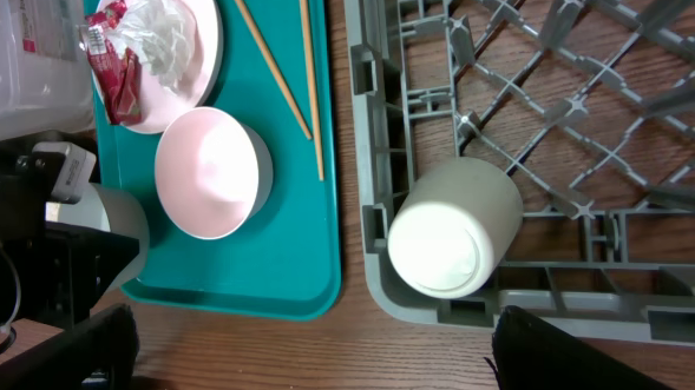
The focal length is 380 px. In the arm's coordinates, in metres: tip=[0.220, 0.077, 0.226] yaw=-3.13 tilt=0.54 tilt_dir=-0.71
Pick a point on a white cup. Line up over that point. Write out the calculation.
White cup: pixel (457, 222)
Where the gripper would land: (407, 234)
Gap right in the picture ~ 0.025 m
Gap up in the picture ~ 0.009 m
Picture right, in the arm's axes = (cos(yaw), sin(yaw)) = (cos(-3.13), sin(-3.13)) = (-1.000, -0.012)
Picture up, in the arm's axes = (-sin(yaw), cos(yaw)) = (0.012, -1.000)
Move = gap right * picture right + gap up * picture up = 0.025 * (-1.000, -0.012) + 0.009 * (0.012, -1.000) = (-0.025, -0.009) m
Target = tip + move = (0.220, 0.077) + (-0.025, -0.009) = (0.195, 0.068) m
Distance to move = sqrt((-0.025)**2 + (-0.009)**2) = 0.027 m
Lined up to begin with (within 0.02 m)? 0.027 >= 0.02, so no
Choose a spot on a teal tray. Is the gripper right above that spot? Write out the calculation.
Teal tray: pixel (263, 273)
Where the gripper would land: (407, 234)
Gap right in the picture ~ -0.162 m
Gap up in the picture ~ -0.077 m
Picture right, in the arm's axes = (cos(yaw), sin(yaw)) = (cos(-3.13), sin(-3.13)) = (-1.000, -0.012)
Picture up, in the arm's axes = (-sin(yaw), cos(yaw)) = (0.012, -1.000)
Move = gap right * picture right + gap up * picture up = -0.162 * (-1.000, -0.012) + (-0.077) * (0.012, -1.000) = (0.161, 0.079) m
Target = tip + move = (0.220, 0.077) + (0.161, 0.079) = (0.381, 0.156) m
Distance to move = sqrt(0.161**2 + 0.079**2) = 0.179 m
Lined up (within 0.02 m)? 0.179 >= 0.02, so no
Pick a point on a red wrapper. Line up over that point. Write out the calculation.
Red wrapper: pixel (117, 71)
Where the gripper would land: (407, 234)
Gap right in the picture ~ -0.335 m
Gap up in the picture ~ 0.132 m
Picture right, in the arm's axes = (cos(yaw), sin(yaw)) = (cos(-3.13), sin(-3.13)) = (-1.000, -0.012)
Picture up, in the arm's axes = (-sin(yaw), cos(yaw)) = (0.012, -1.000)
Move = gap right * picture right + gap up * picture up = -0.335 * (-1.000, -0.012) + 0.132 * (0.012, -1.000) = (0.337, -0.128) m
Target = tip + move = (0.220, 0.077) + (0.337, -0.128) = (0.557, -0.051) m
Distance to move = sqrt(0.337**2 + (-0.128)**2) = 0.360 m
Lined up to begin with (within 0.02 m)? 0.360 >= 0.02, so no
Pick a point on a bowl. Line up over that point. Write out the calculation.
Bowl: pixel (214, 164)
Where the gripper would land: (407, 234)
Gap right in the picture ~ -0.215 m
Gap up in the picture ~ 0.031 m
Picture right, in the arm's axes = (cos(yaw), sin(yaw)) = (cos(-3.13), sin(-3.13)) = (-1.000, -0.012)
Picture up, in the arm's axes = (-sin(yaw), cos(yaw)) = (0.012, -1.000)
Move = gap right * picture right + gap up * picture up = -0.215 * (-1.000, -0.012) + 0.031 * (0.012, -1.000) = (0.215, -0.028) m
Target = tip + move = (0.220, 0.077) + (0.215, -0.028) = (0.435, 0.049) m
Distance to move = sqrt(0.215**2 + (-0.028)**2) = 0.217 m
Lined up to begin with (within 0.02 m)? 0.217 >= 0.02, so no
